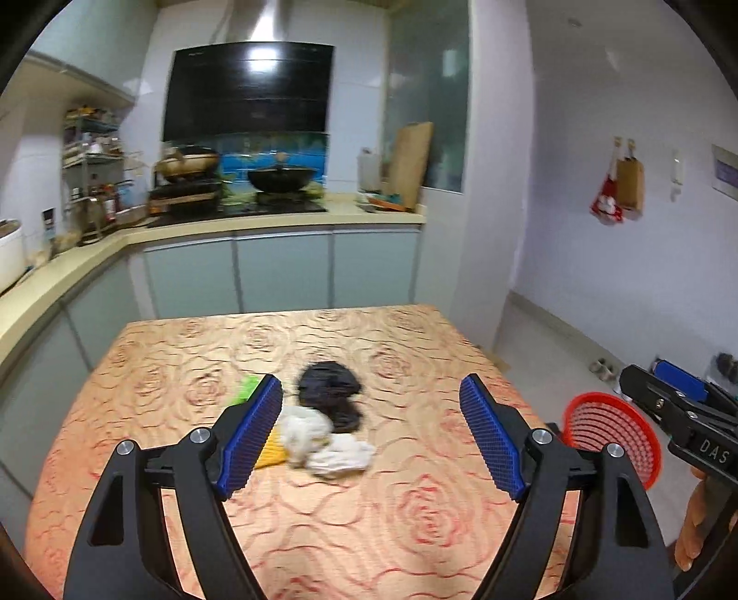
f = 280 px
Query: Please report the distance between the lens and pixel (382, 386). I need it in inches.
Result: 14.4 in from the camera.
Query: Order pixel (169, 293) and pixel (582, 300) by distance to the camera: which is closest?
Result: Should be pixel (169, 293).
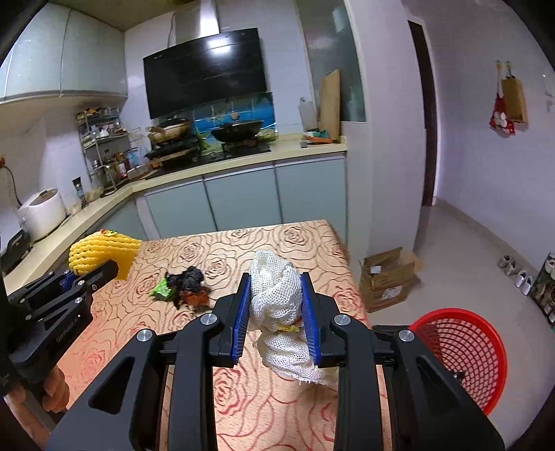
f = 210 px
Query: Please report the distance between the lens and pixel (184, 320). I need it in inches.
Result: 12.2 in from the camera.
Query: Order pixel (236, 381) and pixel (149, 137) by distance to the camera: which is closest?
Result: Should be pixel (236, 381).
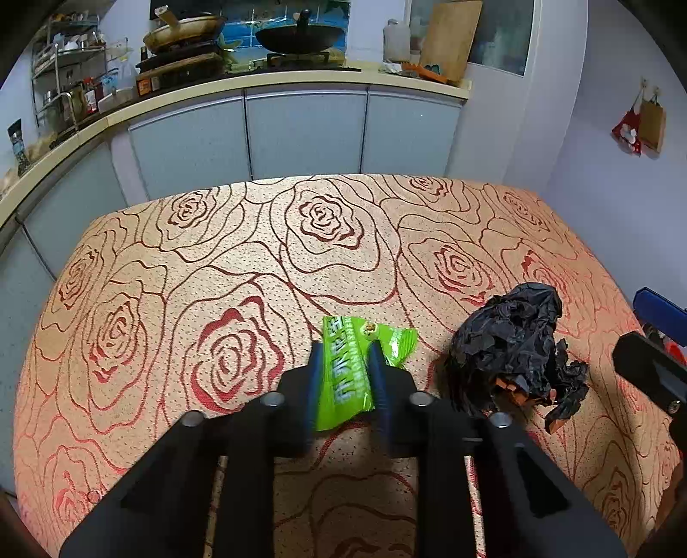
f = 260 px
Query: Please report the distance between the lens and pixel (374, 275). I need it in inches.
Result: 7.2 in from the camera.
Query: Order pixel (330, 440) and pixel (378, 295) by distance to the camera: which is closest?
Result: Should be pixel (330, 440).
